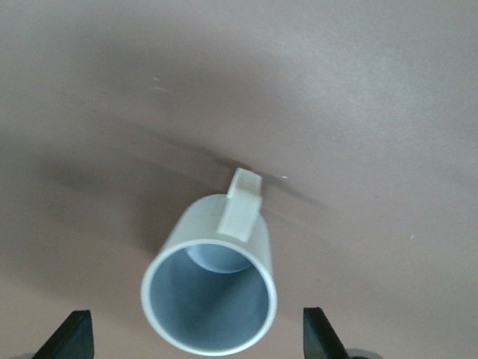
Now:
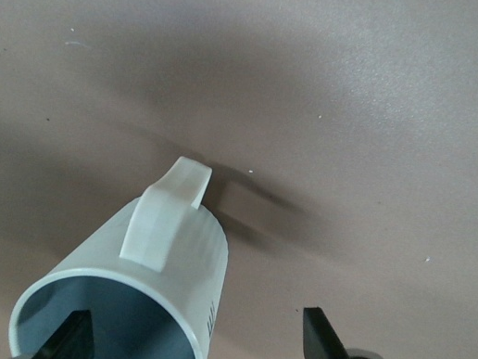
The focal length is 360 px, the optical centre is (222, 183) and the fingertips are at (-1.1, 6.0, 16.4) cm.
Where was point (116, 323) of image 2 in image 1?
[208, 282]
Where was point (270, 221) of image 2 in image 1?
[299, 213]
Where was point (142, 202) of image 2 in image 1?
[232, 198]
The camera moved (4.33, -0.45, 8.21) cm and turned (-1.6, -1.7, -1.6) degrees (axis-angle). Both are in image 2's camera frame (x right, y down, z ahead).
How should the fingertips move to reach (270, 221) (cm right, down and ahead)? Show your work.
Same point in image 1: (299, 213)
Lens distortion: small
Corrected for the turn = (299, 213) rotated by (1.6, 1.7, 1.6) degrees = (309, 205)
Disparity in x = 309 - 270 = 39 px
Pixels from centre = 309 - 222 = 87 px
Depth = (focal length * move right - pixels from centre * move ahead) / disparity = (360 * 4.33 - 87 * 8.21) / 39 = (1558.8 - 714.27) / 39 = 844.53 / 39 = 21.7 cm
Right of the camera = (x - centre x) * depth / focal length = (270 - 222) * 21.7 / 360 = 2.9 cm
Down from the camera = (y - centre y) * depth / focal length = (221 - 183) * 21.7 / 360 = 2.3 cm
From the fingertips = (right, down, depth) - fingertips = (2.9, 2.3, 21.7) - (-1.1, 6.0, 16.4) = (4.0, -3.7, 5.3) cm
Between the fingers? no
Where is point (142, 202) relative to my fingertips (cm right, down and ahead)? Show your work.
Same point in image 1: (232, 198)
Lens distortion: small
Corrected for the turn = (232, 198) rotated by (1.6, 1.7, 1.6) degrees = (242, 188)
Disparity in x = 242 - 142 = 100 px
Pixels from centre = 242 - 222 = 20 px
Depth = (focal length * move right - pixels from centre * move ahead) / disparity = (360 * 4.33 - 20 * 8.21) / 100 = (1558.8 - 164.2) / 100 = 1394.6 / 100 = 13.9 cm
Right of the camera = (x - centre x) * depth / focal length = (142 - 222) * 13.9 / 360 = -3.1 cm
Down from the camera = (y - centre y) * depth / focal length = (202 - 183) * 13.9 / 360 = 0.7 cm
From the fingertips = (right, down, depth) - fingertips = (-3.1, 0.7, 13.9) - (-1.1, 6.0, 16.4) = (-2.0, -5.3, -2.5) cm
Between the fingers? no
